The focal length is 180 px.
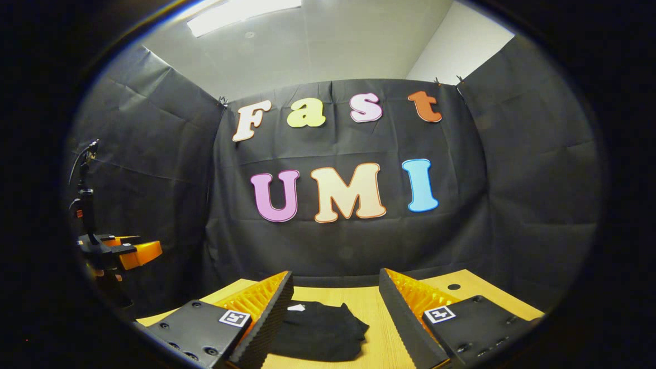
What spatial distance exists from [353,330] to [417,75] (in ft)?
8.728

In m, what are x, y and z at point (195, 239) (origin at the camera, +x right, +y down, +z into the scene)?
(-0.727, 0.311, 0.768)

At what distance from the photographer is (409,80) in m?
1.006

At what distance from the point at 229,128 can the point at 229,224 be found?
0.695m

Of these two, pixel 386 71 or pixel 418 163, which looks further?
pixel 386 71

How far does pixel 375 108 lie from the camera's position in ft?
3.189

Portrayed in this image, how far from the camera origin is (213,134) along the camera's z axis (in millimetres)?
992

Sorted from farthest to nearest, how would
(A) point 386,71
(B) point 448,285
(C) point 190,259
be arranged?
1. (A) point 386,71
2. (C) point 190,259
3. (B) point 448,285

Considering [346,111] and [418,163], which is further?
[346,111]

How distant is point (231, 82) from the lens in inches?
75.81

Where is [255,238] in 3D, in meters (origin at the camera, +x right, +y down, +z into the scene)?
(-0.386, 0.315, 0.882)

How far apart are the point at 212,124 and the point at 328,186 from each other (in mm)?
901

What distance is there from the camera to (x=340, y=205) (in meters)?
0.857

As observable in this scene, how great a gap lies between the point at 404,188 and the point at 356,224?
303mm

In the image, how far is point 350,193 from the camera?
86.2 cm

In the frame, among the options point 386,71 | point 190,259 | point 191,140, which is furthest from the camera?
point 386,71

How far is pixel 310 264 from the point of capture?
818 millimetres

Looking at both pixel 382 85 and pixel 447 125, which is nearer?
pixel 447 125

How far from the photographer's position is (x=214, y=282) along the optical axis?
780mm

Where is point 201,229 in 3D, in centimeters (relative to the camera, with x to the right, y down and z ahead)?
(-72.1, 26.1, 83.2)

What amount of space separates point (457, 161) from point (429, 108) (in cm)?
40.7

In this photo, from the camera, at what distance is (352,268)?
79.4 cm

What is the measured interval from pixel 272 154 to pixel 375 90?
0.780m
